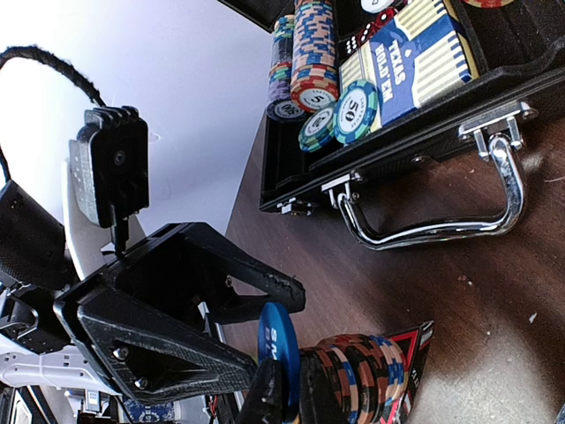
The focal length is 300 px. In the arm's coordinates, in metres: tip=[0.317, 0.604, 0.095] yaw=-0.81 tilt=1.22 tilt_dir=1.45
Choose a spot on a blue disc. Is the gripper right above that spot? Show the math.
Blue disc: at (277, 344)
Spot straight below the gripper: (415, 350)
Offset right in the picture ≈ 0.001 m
Offset up in the picture ≈ 0.010 m
Picture right, in the arm's axes = (cos(yaw), sin(yaw)) = (cos(-0.81), sin(-0.81)) = (0.689, -0.724)
Picture up, in the arm's axes = (-sin(yaw), cos(yaw)) = (0.724, 0.689)
Move = offset right × picture right + offset up × picture up = 0.001 × (0.689, -0.724) + 0.010 × (0.724, 0.689) = (0.008, 0.006) m
Goal = tip + move = (0.317, 0.604) + (0.008, 0.006) = (0.325, 0.610) m
Length of the move = √(0.008² + 0.006²) = 0.010 m
Lined up (within 0.02 m)? 0.010 < 0.02, so yes
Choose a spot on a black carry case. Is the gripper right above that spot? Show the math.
Black carry case: at (516, 39)
Spot straight below the gripper: (415, 350)
Offset right in the picture ≈ 0.096 m
Offset up in the picture ≈ 0.121 m
Picture right, in the arm's axes = (cos(yaw), sin(yaw)) = (cos(-0.81), sin(-0.81)) = (0.689, -0.724)
Picture up, in the arm's axes = (-sin(yaw), cos(yaw)) = (0.724, 0.689)
Move = offset right × picture right + offset up × picture up = 0.096 × (0.689, -0.724) + 0.121 × (0.724, 0.689) = (0.154, 0.014) m
Goal = tip + move = (0.317, 0.604) + (0.154, 0.014) = (0.471, 0.618) m
Length of the move = √(0.154² + 0.014²) = 0.155 m
Lined up (within 0.02 m)? 0.155 ≥ 0.02, so no
